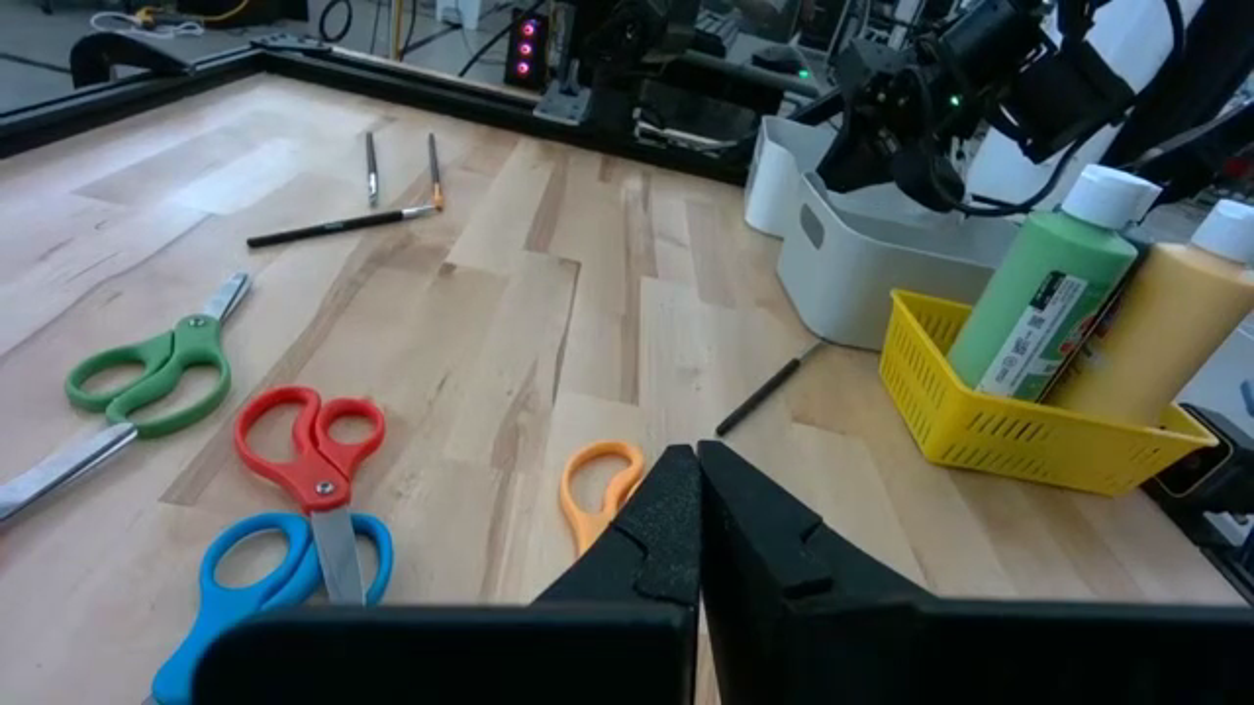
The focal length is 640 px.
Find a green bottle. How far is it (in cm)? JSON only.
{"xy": [1068, 257], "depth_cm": 28.7}
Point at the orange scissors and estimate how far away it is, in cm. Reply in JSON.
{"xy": [584, 521], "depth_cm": 25.3}
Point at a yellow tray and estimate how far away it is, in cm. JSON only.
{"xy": [1004, 437], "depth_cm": 33.1}
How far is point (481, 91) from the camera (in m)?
0.729
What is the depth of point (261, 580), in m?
0.200
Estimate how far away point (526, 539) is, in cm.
24.6
